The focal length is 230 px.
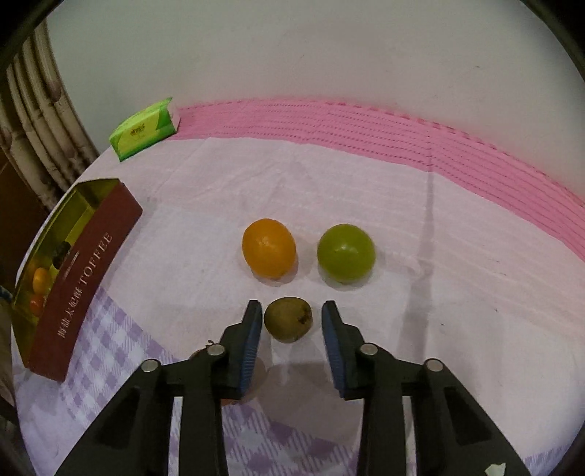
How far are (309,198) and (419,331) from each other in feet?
0.444

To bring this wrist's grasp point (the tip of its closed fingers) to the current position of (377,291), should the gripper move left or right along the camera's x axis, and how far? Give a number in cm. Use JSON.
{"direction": "right", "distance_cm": 5.4}

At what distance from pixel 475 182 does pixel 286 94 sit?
1.075 ft

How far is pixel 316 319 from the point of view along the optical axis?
0.438ft

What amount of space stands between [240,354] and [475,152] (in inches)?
13.80

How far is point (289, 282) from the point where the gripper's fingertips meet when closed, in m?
0.024

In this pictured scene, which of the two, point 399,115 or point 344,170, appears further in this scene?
point 399,115

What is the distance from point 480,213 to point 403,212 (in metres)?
0.091

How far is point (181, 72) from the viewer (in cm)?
33.9

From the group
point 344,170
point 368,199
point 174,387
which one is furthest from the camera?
point 344,170

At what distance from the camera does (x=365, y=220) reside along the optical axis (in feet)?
0.560

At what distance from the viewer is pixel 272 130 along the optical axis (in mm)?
273

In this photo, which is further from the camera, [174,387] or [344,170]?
[344,170]

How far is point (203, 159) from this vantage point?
0.257 m

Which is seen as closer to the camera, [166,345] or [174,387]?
[174,387]

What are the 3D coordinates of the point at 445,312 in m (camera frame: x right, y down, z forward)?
(0.101, 0.043, 0.120)

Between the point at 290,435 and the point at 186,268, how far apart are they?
141 millimetres

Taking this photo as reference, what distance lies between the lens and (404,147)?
22.4 cm

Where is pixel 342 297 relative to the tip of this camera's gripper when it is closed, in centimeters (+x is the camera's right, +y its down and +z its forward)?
(3.0, -0.5, 1.0)

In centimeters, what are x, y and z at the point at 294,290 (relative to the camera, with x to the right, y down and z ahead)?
(0.1, 2.8, 14.6)

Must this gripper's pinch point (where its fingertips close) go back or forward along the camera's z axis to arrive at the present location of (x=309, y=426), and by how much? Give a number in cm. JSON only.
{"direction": "back", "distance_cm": 3.3}

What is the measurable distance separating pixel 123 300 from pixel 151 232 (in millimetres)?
75

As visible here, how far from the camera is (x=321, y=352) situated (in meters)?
0.121

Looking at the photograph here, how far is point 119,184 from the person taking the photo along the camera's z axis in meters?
0.177

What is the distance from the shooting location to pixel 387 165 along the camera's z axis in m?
0.207

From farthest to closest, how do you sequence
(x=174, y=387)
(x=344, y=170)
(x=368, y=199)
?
(x=344, y=170)
(x=368, y=199)
(x=174, y=387)

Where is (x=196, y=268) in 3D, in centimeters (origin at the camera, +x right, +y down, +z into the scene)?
(-7.4, 1.7, 16.4)
